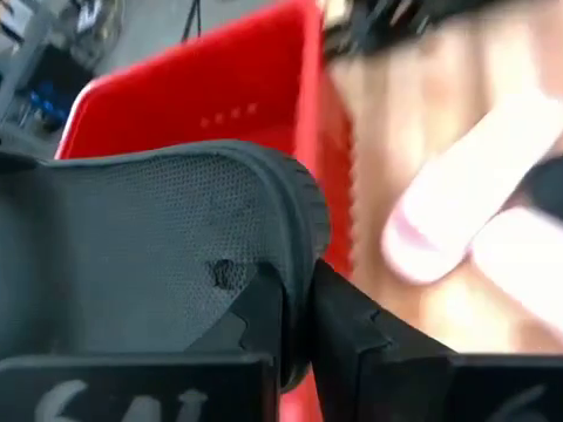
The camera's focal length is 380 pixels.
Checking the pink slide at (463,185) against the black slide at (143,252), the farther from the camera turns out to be the pink slide.
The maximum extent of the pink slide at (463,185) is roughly 0.265 m.
